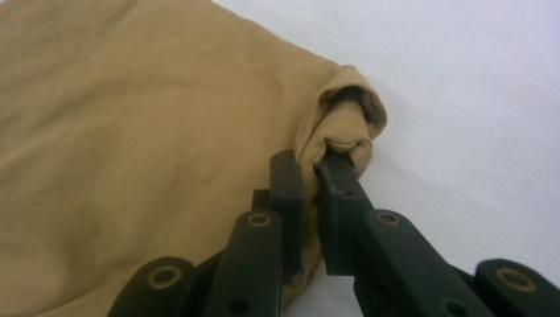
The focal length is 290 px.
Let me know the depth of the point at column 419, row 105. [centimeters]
Approximately 13.9 centimetres.

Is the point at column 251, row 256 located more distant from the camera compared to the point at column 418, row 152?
No.

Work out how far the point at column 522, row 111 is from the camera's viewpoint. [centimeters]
Approximately 13.4 centimetres.

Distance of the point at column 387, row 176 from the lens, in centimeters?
Approximately 12.9 centimetres.

